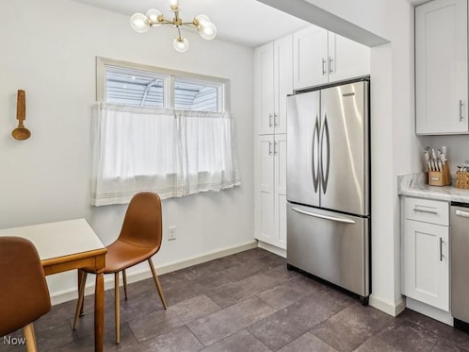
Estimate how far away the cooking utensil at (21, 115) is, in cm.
246.7
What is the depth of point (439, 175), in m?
2.697
